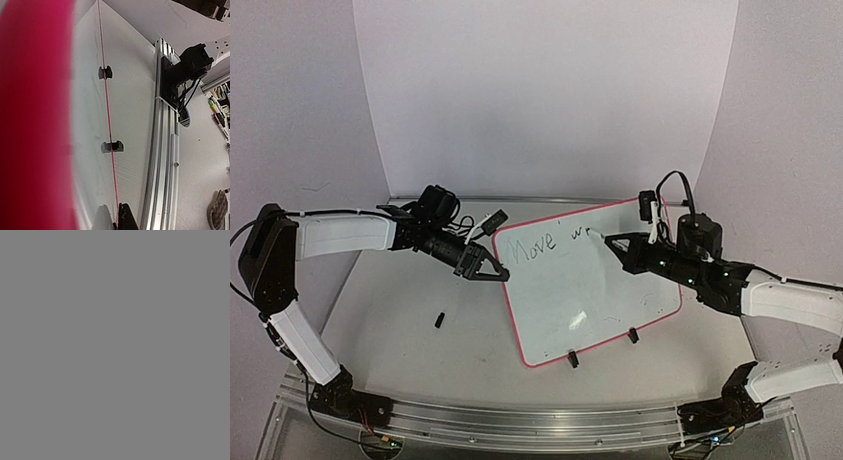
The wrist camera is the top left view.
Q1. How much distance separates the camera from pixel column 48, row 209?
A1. 21.0 centimetres

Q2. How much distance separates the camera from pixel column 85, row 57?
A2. 37.2 centimetres

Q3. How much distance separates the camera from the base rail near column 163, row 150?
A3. 42.0 centimetres

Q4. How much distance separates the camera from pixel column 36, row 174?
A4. 22.0 centimetres

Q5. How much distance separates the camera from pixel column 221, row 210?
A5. 47.5 centimetres

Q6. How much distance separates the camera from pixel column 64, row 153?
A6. 26.0 centimetres

